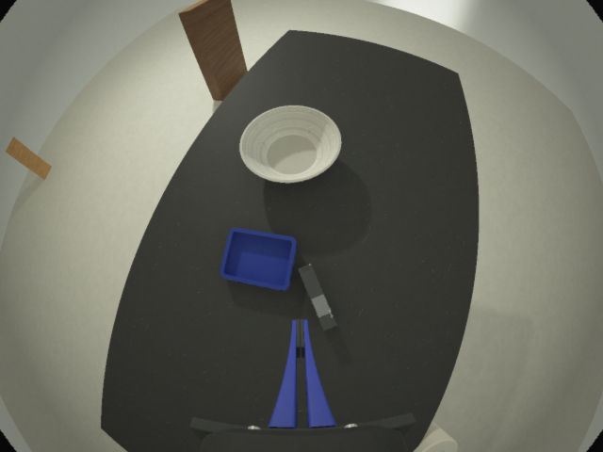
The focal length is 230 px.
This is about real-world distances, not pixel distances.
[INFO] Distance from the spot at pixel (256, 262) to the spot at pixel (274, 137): 22.0 centimetres
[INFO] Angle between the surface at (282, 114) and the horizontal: 57 degrees
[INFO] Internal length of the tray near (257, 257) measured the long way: 8.8 centimetres
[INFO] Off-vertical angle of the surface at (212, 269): 90 degrees
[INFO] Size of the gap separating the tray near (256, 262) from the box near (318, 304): 0.9 centimetres
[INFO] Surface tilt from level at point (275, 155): 0 degrees
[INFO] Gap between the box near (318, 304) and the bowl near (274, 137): 11.3 centimetres
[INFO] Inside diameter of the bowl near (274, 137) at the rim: 15.3 centimetres
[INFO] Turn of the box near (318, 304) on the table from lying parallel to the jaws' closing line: 69 degrees
